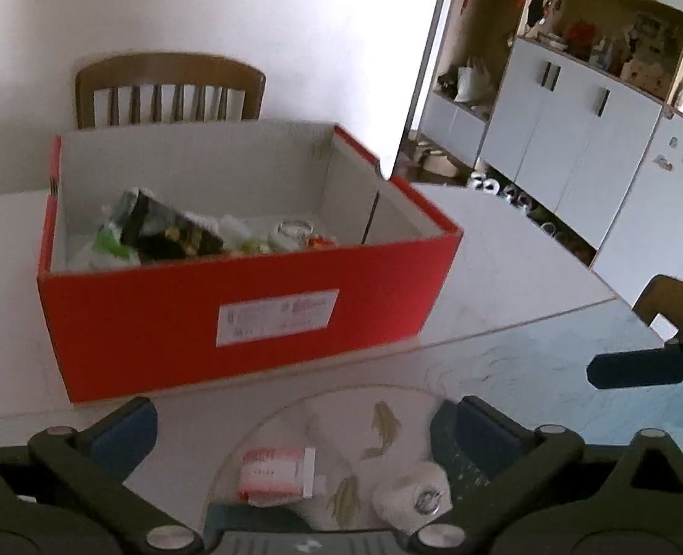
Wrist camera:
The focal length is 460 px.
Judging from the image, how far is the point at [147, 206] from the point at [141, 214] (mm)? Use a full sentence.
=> The estimated distance from the point at [141, 214] to the point at [147, 206] is 11 millimetres.
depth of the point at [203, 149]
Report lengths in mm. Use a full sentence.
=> From the viewpoint of this photo, the point at [203, 149] is 401 millimetres away.
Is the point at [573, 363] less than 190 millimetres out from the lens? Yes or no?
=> no
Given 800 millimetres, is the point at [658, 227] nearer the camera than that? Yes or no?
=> no
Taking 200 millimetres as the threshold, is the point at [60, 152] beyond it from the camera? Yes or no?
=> yes
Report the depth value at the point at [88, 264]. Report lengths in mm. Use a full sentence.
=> The estimated depth of the point at [88, 264] from the camera is 287 millimetres.
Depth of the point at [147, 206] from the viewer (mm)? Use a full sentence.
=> From where the picture was taken, the point at [147, 206] is about 309 millimetres away.
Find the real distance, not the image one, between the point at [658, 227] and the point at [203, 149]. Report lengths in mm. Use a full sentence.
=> The real-world distance between the point at [658, 227] and the point at [203, 149] is approximately 1968 millimetres.
